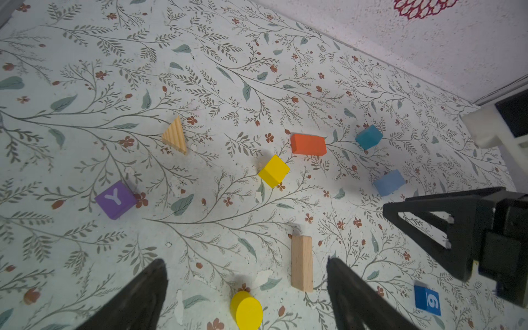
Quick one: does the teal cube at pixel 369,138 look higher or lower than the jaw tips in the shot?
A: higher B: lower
A: higher
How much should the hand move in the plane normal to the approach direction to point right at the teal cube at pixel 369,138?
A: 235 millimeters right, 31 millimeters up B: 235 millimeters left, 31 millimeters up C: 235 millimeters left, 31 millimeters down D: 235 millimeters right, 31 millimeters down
D: 235 millimeters right, 31 millimeters down
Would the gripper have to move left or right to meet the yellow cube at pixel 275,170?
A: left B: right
B: right
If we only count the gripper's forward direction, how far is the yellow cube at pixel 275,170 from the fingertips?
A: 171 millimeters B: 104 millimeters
A: 171 millimeters
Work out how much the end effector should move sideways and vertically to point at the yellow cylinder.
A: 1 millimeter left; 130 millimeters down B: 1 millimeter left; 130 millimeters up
A: 1 millimeter left; 130 millimeters down
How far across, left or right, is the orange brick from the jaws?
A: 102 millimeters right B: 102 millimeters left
A: 102 millimeters right
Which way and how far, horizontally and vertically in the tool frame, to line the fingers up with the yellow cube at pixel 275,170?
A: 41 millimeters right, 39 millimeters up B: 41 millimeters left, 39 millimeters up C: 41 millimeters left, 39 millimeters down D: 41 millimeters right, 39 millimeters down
D: 41 millimeters right, 39 millimeters down
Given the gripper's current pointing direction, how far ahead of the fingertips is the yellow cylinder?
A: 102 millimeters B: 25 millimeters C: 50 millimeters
C: 50 millimeters
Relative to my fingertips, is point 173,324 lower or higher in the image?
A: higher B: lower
B: lower
